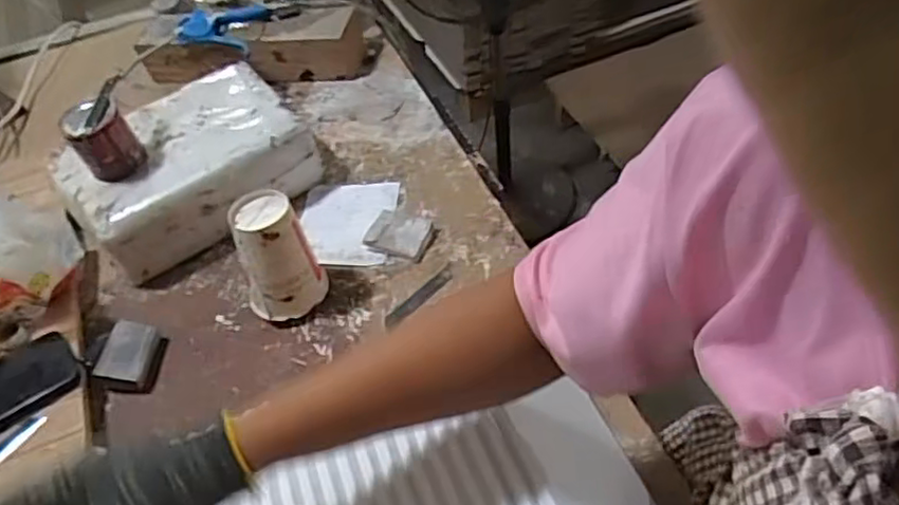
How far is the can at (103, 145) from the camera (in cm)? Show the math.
Endpoints: (79, 103), (126, 178)
Physical span ≈ 10.1 cm
Span in the image = √((126 - 79)² + (178 - 103)²) = 89 px
Focal length ≈ 700 px
Distance from the camera = focal length × physical span / span in the image = 700 × 10.1 / 89 = 79.4 cm
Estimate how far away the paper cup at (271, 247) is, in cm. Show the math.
Endpoints: (261, 189), (296, 318)
Physical span ≈ 14.3 cm
Span in the image = √((296 - 261)² + (318 - 189)²) = 134 px
Distance from the camera = focal length × physical span / span in the image = 700 × 14.3 / 134 = 74.7 cm
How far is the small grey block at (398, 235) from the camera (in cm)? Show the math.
Endpoints: (369, 226), (430, 243)
Physical span ≈ 7.3 cm
Span in the image = √((430 - 369)² + (243 - 226)²) = 63 px
Distance from the camera = focal length × physical span / span in the image = 700 × 7.3 / 63 = 81.1 cm
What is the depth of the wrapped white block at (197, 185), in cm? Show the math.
Endpoints: (81, 227), (293, 112)
Physical span ≈ 29.9 cm
Span in the image = √((293 - 81)² + (227 - 112)²) = 241 px
Distance from the camera = focal length × physical span / span in the image = 700 × 29.9 / 241 = 86.8 cm
